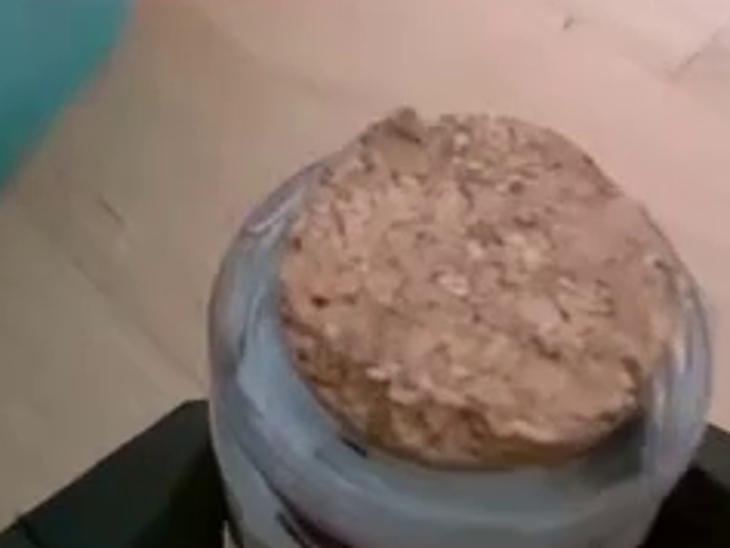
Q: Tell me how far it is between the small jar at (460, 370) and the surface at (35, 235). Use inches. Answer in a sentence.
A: A string stretched from the small jar at (460, 370) to the surface at (35, 235) would measure 4 inches.
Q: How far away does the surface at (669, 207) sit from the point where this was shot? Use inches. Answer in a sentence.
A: The camera's distance to the surface at (669, 207) comes out to 6 inches.
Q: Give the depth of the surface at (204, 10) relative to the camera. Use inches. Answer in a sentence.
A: Measured from the camera, the surface at (204, 10) is 7 inches away.
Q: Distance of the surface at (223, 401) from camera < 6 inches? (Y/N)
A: Y
